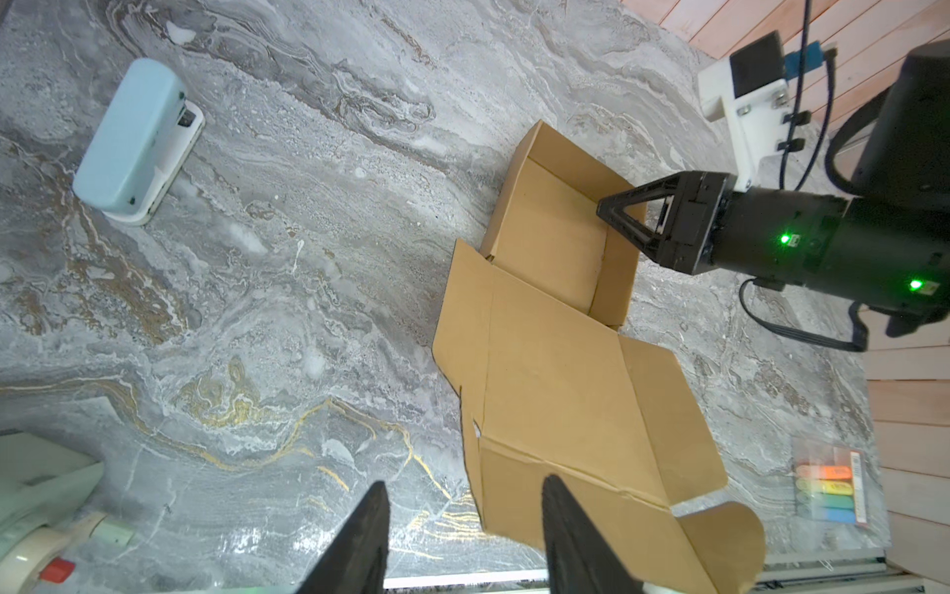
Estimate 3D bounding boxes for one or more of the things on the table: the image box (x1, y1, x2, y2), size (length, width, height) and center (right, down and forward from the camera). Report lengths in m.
1. light blue stapler: [72, 58, 205, 225], [0.103, 0.033, 0.047], [-0.240, -0.101, 0.238] m

